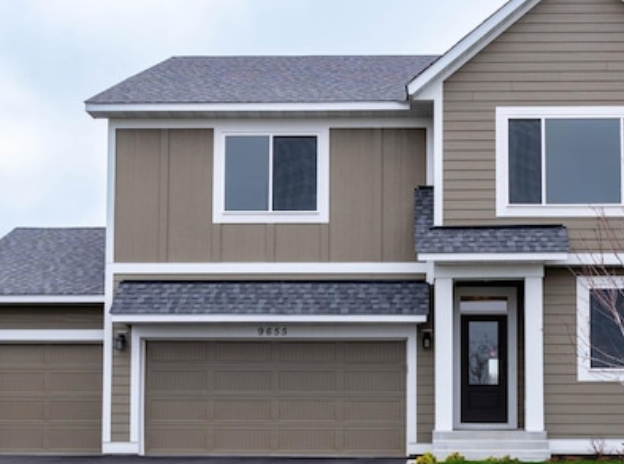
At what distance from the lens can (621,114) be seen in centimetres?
1420

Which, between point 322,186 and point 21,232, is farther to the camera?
point 21,232

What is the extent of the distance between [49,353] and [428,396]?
21.9ft

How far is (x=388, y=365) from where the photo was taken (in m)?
15.4

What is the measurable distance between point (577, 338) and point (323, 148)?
203 inches

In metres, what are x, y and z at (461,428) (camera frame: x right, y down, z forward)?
(2.28, 3.00, 14.29)

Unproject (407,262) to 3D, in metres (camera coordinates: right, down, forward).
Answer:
(1.57, 0.49, 15.46)

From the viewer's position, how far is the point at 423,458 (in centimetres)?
1308

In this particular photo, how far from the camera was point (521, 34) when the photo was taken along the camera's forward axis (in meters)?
14.5

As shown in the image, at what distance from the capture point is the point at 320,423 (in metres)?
15.5

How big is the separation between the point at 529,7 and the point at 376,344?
5.85m

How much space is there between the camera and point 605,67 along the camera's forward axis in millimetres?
14341

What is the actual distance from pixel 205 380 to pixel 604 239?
6866mm

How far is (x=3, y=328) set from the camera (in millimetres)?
16828

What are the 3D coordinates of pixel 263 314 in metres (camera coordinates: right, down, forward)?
(-0.76, 1.31, 15.04)

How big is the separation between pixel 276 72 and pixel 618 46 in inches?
252

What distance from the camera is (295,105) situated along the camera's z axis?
15.5 meters

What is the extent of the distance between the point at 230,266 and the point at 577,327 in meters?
5.69

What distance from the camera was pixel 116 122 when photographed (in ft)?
53.3

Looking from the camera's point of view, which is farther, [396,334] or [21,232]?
[21,232]
